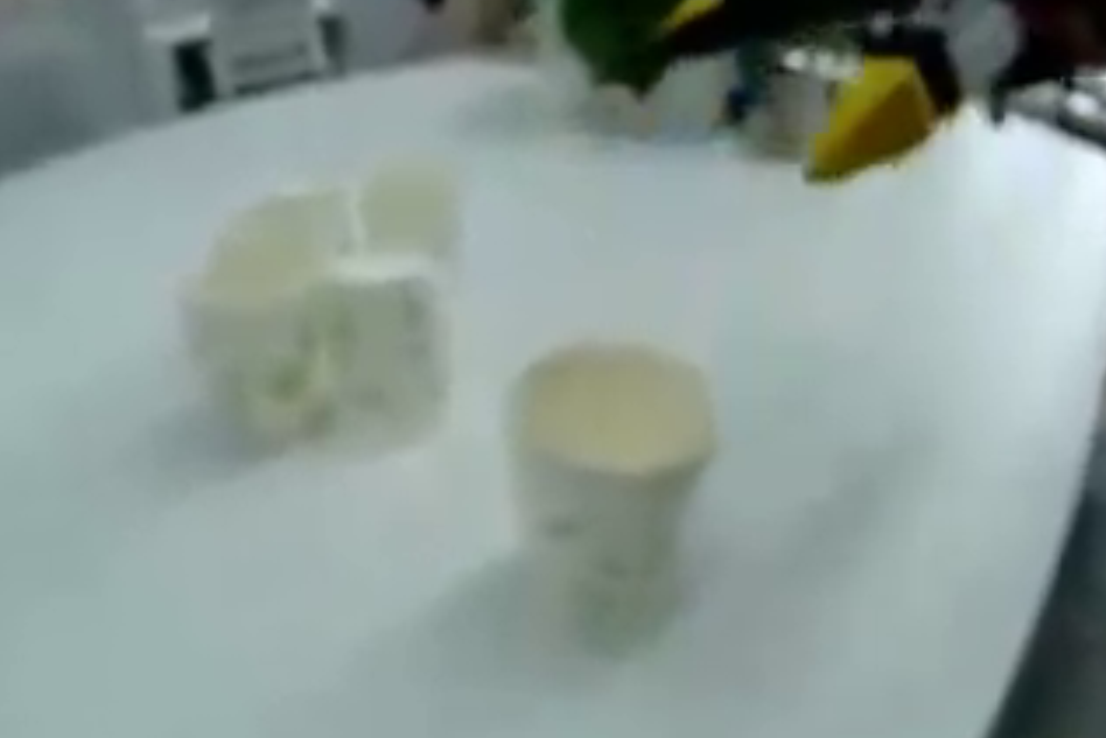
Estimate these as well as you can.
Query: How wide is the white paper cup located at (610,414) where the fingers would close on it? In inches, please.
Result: roughly 2.2 inches
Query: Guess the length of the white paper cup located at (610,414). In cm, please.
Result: It measures roughly 11.4 centimetres.
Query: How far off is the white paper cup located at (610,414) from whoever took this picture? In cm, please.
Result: It's 25.1 centimetres away.
